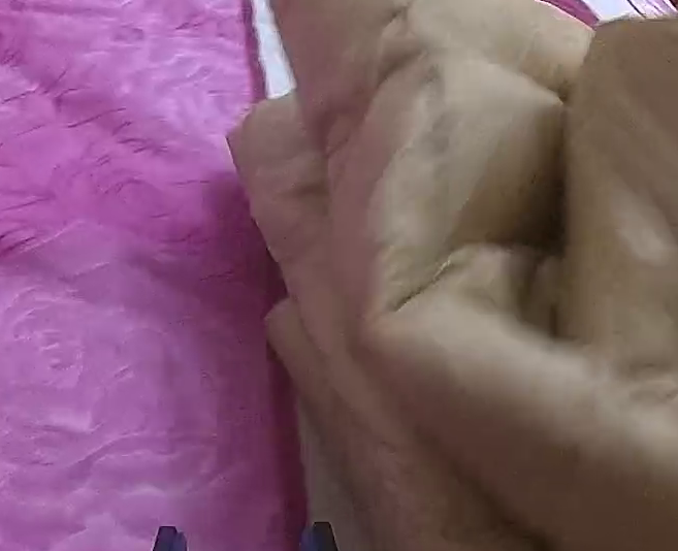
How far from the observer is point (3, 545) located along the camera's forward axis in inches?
4.94

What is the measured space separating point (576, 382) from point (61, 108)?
0.225 metres

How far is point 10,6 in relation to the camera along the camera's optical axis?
0.925 ft

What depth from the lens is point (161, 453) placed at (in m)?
0.158

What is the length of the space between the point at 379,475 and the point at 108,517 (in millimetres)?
67

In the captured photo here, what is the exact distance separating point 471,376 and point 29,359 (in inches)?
4.73

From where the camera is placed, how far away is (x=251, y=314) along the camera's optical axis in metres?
0.206

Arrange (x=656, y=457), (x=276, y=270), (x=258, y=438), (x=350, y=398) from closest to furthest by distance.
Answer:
(x=656, y=457) → (x=350, y=398) → (x=258, y=438) → (x=276, y=270)

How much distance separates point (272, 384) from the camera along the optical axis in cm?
19.0

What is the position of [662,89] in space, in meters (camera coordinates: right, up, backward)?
(0.078, 0.048, -0.136)

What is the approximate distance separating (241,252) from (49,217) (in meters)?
0.068

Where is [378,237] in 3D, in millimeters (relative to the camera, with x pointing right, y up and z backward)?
(8, 8, -130)

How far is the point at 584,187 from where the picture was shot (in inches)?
5.51

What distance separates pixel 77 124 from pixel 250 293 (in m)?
0.107

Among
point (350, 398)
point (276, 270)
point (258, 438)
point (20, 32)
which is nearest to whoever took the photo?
point (350, 398)

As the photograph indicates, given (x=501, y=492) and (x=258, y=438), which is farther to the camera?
(x=258, y=438)

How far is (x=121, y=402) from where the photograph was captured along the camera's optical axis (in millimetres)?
165

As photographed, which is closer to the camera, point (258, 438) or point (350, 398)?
point (350, 398)

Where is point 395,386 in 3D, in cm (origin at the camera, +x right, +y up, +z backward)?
(1.2, -2.2, -12.8)

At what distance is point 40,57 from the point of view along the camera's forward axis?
0.862 ft

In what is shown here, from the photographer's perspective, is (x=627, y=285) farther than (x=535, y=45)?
No

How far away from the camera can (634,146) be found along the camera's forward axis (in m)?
0.136

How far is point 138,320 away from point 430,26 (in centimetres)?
11.9
